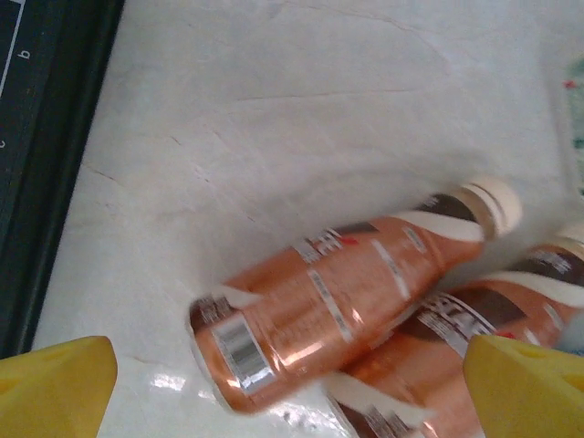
- Would the hand remain short of the bottle at 307,310 following a 10 cm forward move along its axis? True or false?
- False.
- aim check on the bottle at 307,310, tolerance 1 cm
True or false?
- False.
